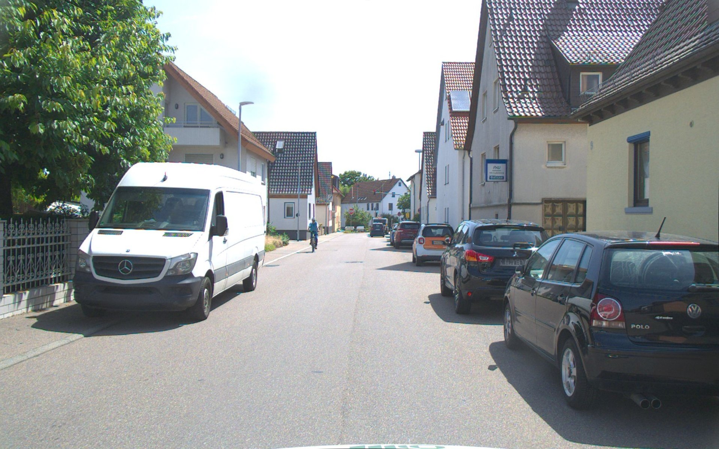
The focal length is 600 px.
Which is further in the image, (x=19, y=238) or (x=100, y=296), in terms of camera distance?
(x=19, y=238)

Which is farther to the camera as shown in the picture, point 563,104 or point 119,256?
point 563,104

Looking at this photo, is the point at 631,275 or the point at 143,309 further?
the point at 143,309

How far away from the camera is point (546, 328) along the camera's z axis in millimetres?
6098

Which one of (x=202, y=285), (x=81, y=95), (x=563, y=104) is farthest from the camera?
(x=563, y=104)

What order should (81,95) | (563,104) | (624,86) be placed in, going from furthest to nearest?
(563,104), (624,86), (81,95)

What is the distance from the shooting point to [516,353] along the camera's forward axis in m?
7.28

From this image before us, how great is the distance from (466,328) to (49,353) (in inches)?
222

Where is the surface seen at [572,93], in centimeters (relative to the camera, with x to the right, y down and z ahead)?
(738, -435, 2161)

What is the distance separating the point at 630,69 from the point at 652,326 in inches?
407

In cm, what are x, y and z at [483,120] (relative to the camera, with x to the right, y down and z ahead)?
(539, -438, 2757)

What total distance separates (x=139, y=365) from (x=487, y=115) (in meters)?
22.3

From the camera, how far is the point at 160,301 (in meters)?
8.98

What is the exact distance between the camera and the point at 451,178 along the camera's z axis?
39.3 m

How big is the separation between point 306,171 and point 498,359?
1914 inches

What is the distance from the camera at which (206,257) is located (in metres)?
9.77

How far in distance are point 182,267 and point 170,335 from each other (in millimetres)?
1108

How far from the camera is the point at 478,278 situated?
33.1 feet

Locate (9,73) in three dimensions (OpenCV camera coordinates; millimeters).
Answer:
(-4716, -1857, 8003)

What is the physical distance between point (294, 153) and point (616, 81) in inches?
1744

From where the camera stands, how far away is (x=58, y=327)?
29.4 ft

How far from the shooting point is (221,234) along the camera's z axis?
10.2 m

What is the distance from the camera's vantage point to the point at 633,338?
462cm
